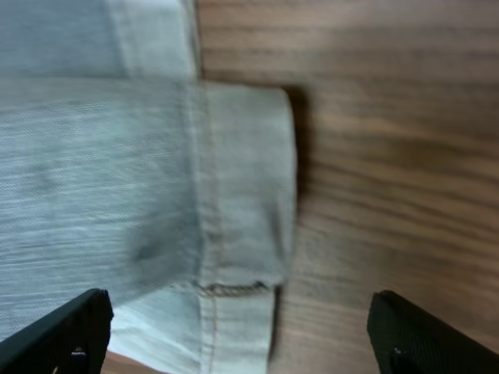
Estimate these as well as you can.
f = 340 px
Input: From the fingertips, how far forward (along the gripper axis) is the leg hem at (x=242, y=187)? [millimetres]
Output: 67
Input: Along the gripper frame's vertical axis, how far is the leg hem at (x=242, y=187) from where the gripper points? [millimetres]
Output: 7 up
